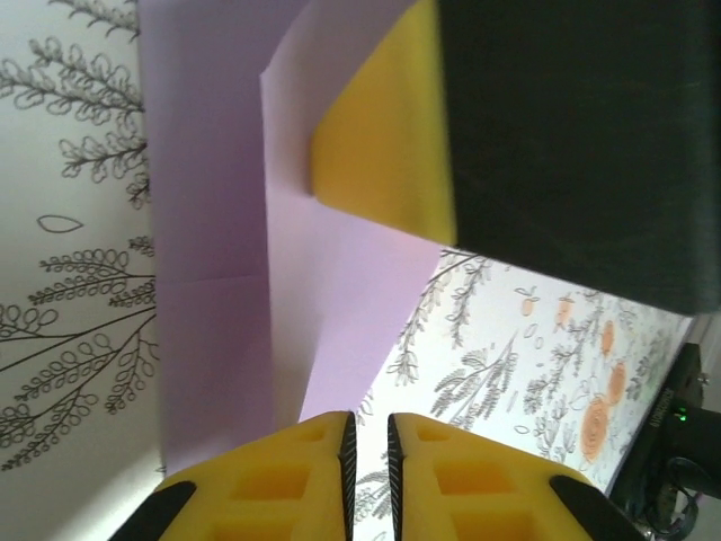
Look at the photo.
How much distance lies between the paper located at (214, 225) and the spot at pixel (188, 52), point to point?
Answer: 4.0 cm
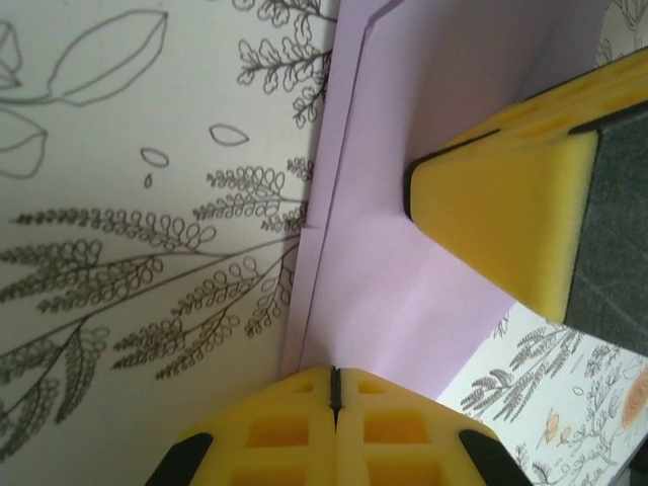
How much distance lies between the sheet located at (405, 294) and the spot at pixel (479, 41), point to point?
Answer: 6.6 cm
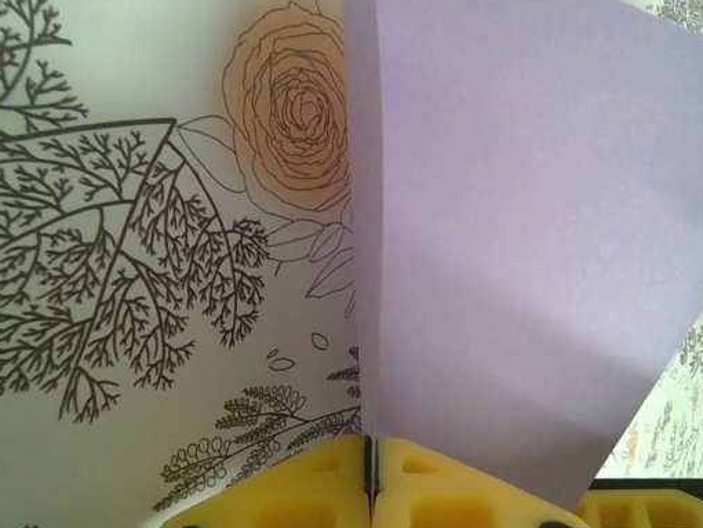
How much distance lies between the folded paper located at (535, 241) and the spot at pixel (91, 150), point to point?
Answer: 8.0 cm
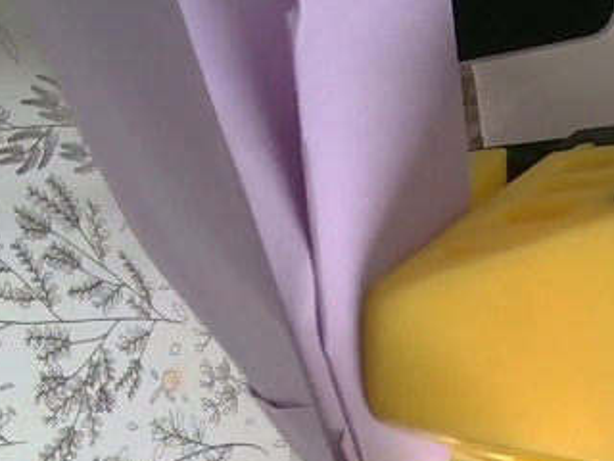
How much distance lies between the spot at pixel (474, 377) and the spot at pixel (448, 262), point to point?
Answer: 1.3 cm
